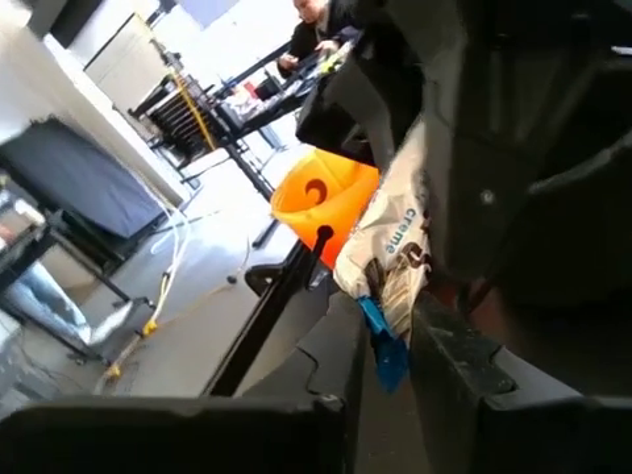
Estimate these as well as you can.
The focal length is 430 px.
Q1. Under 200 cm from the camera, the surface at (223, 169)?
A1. No.

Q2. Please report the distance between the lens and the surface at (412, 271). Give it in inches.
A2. About 4.0 in.

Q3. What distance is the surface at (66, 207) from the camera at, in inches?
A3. About 162.3 in.

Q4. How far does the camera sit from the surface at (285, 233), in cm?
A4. About 299.4 cm.

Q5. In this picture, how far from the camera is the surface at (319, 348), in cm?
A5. About 7.4 cm.

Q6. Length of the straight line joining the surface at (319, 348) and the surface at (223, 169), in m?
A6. About 4.477 m.

